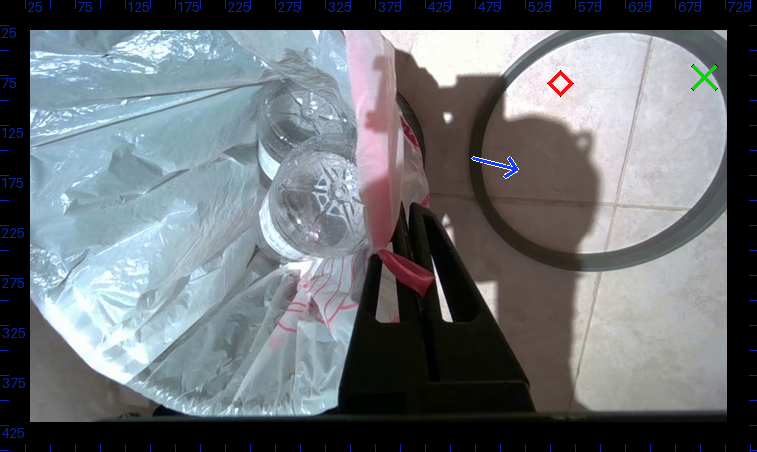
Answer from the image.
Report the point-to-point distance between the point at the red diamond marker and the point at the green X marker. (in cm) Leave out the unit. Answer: 12.5
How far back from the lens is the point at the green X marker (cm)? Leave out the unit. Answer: 32.3
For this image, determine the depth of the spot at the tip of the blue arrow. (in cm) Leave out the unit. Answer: 38.7
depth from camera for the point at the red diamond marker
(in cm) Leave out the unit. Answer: 35.0
